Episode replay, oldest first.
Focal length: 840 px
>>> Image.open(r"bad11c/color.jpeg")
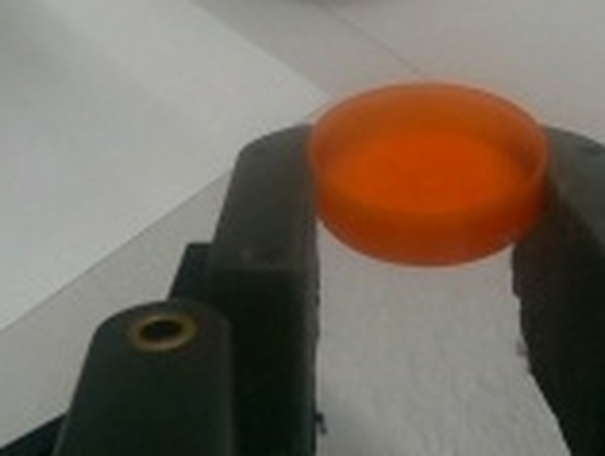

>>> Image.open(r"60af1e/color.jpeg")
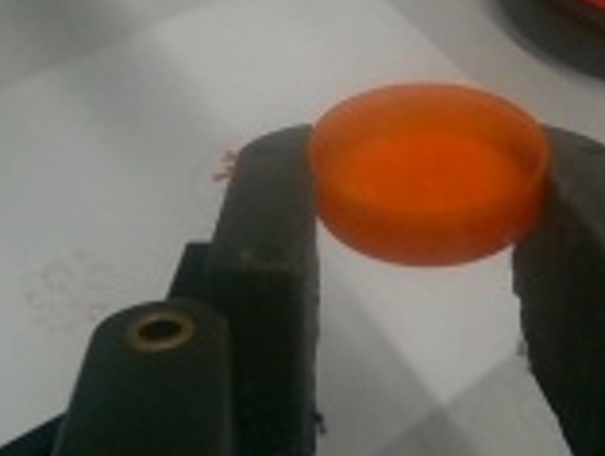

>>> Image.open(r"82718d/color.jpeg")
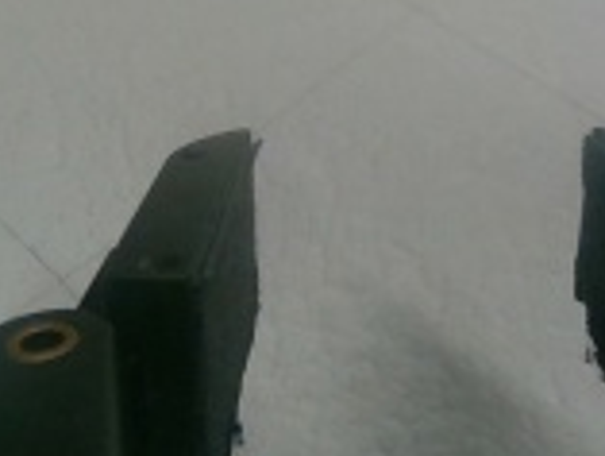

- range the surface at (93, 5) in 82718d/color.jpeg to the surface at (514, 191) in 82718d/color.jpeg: 9.5cm
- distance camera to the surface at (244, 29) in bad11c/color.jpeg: 21.6cm
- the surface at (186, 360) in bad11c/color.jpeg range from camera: 6.4cm
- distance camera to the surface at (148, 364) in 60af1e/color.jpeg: 6.5cm
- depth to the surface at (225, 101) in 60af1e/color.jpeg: 17.3cm
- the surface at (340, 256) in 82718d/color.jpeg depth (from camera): 14.1cm
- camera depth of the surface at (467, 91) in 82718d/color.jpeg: 16.2cm
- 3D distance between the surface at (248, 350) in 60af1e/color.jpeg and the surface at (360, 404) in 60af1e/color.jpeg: 6.7cm
